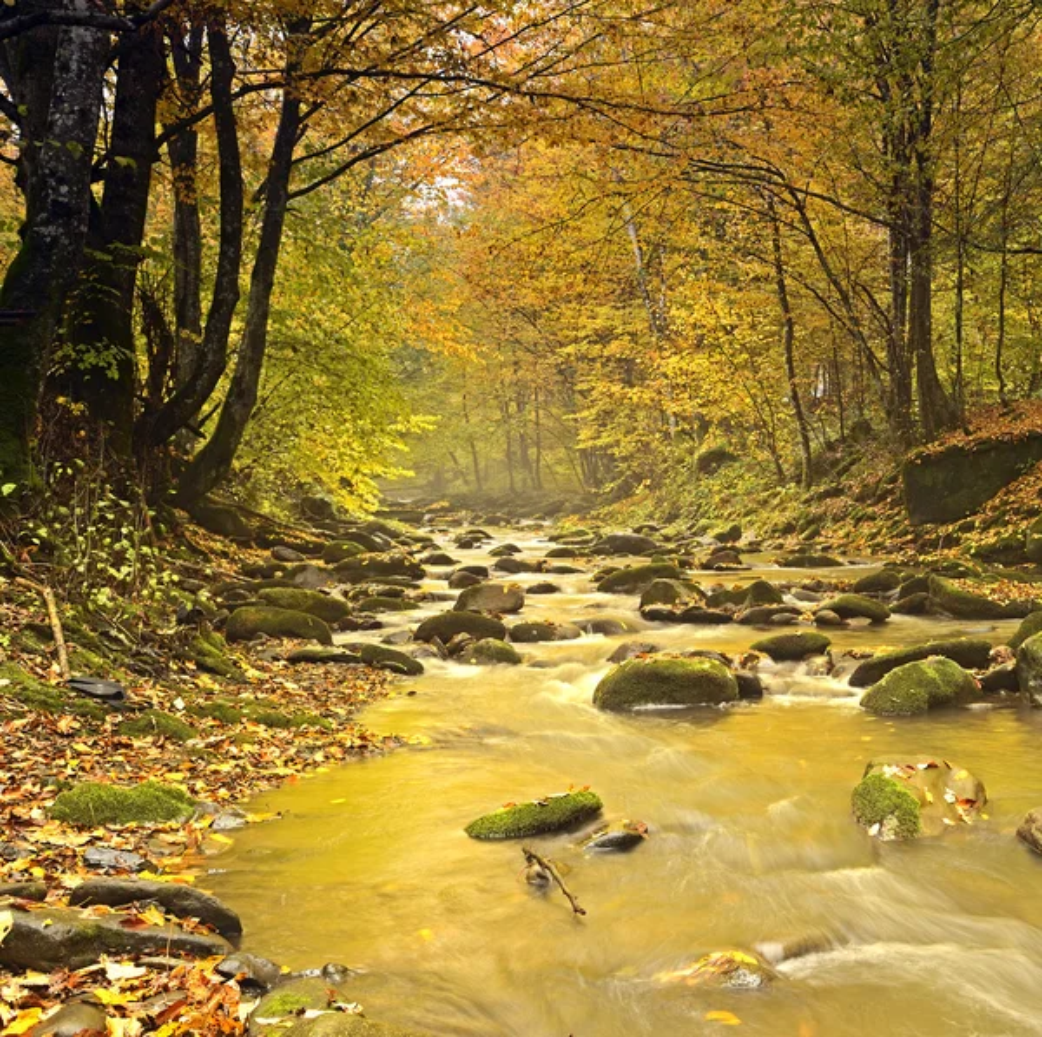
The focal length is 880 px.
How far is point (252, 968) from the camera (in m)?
3.350
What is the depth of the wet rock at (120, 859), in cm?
418.0
